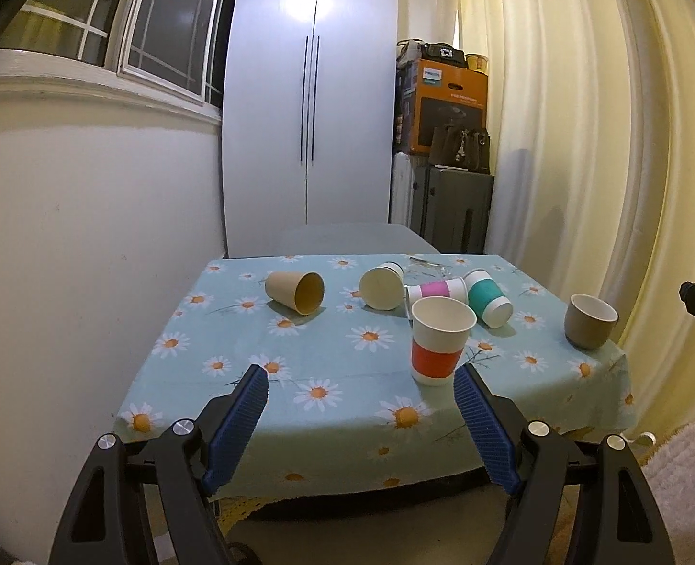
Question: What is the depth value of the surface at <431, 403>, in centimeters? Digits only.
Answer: 30.2

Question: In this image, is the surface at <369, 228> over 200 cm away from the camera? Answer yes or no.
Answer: No

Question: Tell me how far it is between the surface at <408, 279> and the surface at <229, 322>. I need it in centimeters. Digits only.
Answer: 32.6

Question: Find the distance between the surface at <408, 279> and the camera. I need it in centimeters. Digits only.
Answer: 54.6

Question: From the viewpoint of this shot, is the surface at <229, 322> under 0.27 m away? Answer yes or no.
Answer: No

